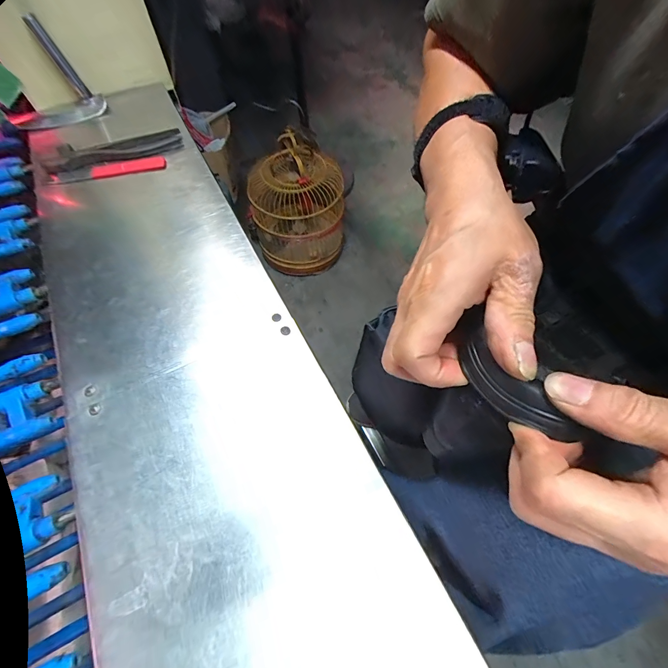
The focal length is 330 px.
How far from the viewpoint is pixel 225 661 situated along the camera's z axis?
22.0 centimetres

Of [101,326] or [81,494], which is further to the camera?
[101,326]

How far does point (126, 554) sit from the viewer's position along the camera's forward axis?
25.0 centimetres

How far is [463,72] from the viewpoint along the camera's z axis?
0.270 meters

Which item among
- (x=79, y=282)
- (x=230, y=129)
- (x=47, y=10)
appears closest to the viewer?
(x=79, y=282)

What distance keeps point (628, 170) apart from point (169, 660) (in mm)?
409

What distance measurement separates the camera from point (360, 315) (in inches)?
48.26

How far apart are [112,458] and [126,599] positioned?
10.5 cm

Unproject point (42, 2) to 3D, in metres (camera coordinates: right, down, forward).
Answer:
(-0.438, -0.499, 0.491)

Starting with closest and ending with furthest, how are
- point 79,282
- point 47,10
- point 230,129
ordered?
point 79,282 → point 47,10 → point 230,129

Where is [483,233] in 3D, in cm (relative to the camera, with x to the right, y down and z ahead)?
(8.1, -5.5, 17.9)

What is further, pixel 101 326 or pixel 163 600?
pixel 101 326

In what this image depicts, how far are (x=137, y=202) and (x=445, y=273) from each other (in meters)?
0.461

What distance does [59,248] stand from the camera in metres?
0.414

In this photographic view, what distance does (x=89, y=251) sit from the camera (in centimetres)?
40.8

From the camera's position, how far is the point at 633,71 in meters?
0.171

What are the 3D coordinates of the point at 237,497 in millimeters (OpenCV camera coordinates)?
(-81, 136, 276)

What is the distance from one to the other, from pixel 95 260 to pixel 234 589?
15.20 inches

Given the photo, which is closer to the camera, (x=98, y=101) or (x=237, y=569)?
(x=237, y=569)

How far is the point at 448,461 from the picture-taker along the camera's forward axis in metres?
0.231

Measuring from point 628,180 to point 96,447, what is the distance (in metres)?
0.428

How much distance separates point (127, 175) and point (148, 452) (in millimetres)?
417

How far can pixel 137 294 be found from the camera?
14.50 inches
